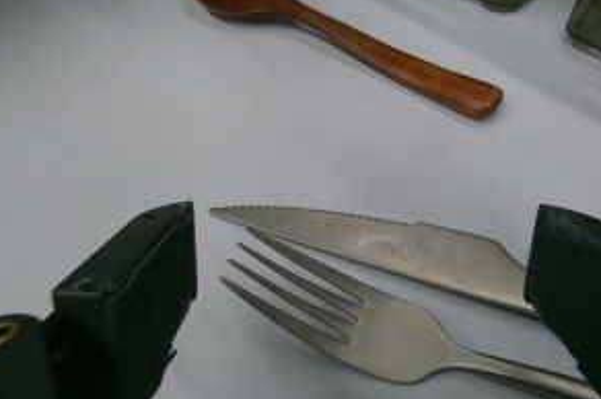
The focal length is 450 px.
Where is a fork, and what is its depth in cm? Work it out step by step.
Location: (387, 338)
Endpoints: (403, 381), (433, 315)
Size in the image = sqrt((433 - 403)^2 + (381 - 315)^2) = 72 px
Physical size: about 2.0 cm
Distance = focal length * physical size / size in the image = 450 * 2.0 / 72 = 12.5 cm
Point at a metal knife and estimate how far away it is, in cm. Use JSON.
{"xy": [451, 260], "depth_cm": 13.5}
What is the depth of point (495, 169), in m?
0.15
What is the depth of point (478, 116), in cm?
16.6
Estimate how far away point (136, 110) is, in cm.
20.0
